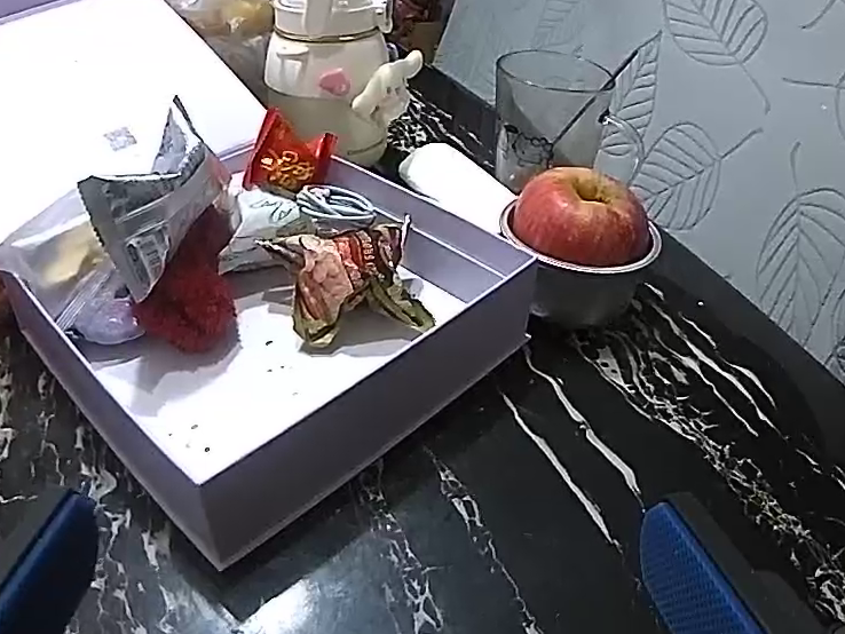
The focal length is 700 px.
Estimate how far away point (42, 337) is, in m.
0.356
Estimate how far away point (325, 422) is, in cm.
29.0
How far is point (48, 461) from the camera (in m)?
0.326
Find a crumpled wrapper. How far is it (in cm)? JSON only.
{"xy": [355, 283], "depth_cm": 37.7}
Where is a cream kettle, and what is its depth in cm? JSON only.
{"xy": [326, 54], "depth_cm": 48.7}
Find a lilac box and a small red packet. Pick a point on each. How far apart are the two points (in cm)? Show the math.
Lilac box: pixel (321, 437), depth ≈ 29.3 cm
Small red packet: pixel (292, 163), depth ≈ 43.8 cm
Offset in the image plane ≈ 14.6 cm
Depth offset = 43.8 - 29.3 = 14.5 cm
Straight-line distance = √(offset in the image plane² + depth offset²) = √(14.6² + 14.5²) = 20.6 cm
